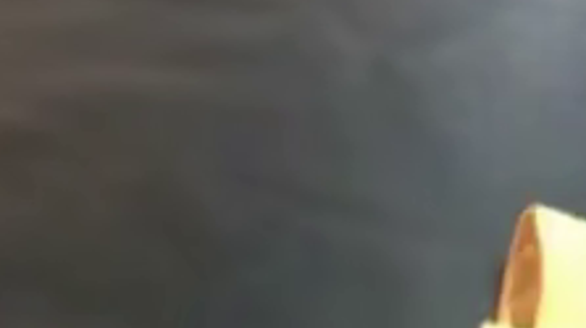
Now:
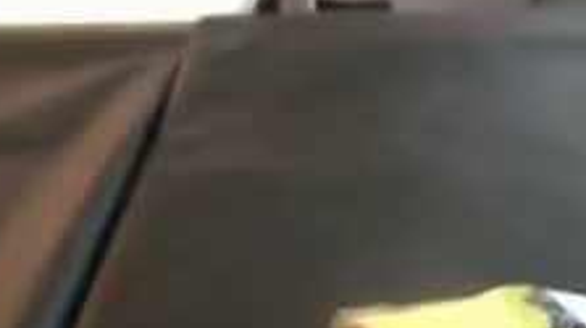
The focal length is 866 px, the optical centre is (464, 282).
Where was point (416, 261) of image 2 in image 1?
[98, 20]
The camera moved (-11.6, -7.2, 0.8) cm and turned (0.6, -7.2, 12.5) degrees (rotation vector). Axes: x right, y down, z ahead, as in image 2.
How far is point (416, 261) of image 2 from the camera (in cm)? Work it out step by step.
In image 1: (98, 20)
Lens distortion: small
Without the rotation = (98, 20) rotated by (-0.6, 7.2, -12.5) degrees = (177, 111)
Shift in x = 177 − 416 = -239 px
Pixels from centre = 177 − 464 = -287 px
Depth = (focal length × move right − pixels from centre × move ahead) / shift = (866 × (-11.6) − (-287) × 0.8) / (-239) = (-10045.6 − (-229.6)) / (-239) = -9816 / (-239) = 41.1 cm
